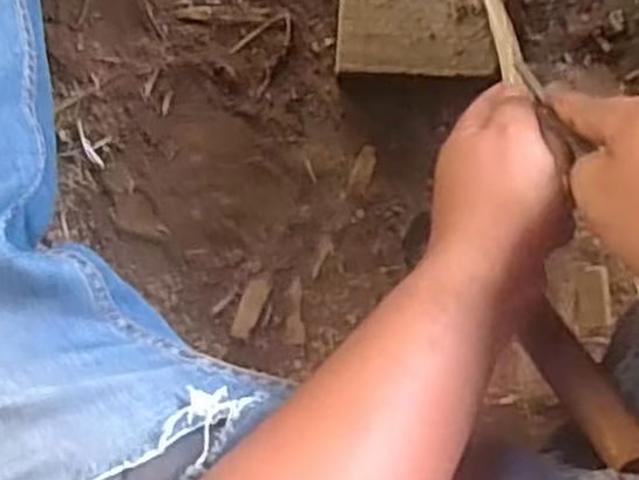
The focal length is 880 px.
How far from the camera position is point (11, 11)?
44.9cm

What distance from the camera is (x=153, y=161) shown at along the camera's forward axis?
2.092 feet

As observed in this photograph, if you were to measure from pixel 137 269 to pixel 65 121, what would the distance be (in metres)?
0.119

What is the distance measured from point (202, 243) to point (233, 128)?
88mm

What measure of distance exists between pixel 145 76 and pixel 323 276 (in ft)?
0.639

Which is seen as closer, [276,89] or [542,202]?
[542,202]

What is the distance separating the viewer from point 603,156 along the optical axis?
413 millimetres

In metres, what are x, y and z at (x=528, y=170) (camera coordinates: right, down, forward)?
(0.099, -0.033, 0.438)

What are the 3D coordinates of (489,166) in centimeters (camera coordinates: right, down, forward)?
(8.2, -3.6, 44.4)

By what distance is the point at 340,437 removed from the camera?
35.7 cm

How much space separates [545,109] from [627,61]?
200 millimetres

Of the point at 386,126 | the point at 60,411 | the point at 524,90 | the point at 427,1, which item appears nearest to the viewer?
the point at 60,411

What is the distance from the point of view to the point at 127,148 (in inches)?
24.89

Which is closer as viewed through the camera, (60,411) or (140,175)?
(60,411)

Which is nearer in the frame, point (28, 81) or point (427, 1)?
point (28, 81)

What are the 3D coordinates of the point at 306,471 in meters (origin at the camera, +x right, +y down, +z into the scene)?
(-0.005, 0.090, 0.346)

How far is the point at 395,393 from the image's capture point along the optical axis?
37.4 centimetres

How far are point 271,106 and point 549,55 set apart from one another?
203 mm

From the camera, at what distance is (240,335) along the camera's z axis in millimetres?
648

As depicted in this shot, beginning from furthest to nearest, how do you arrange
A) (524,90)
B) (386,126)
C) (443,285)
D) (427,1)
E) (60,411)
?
(386,126) > (427,1) > (524,90) > (443,285) > (60,411)

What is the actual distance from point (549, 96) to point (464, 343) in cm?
15.7

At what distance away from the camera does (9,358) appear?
0.378m

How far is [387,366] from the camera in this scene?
0.382m
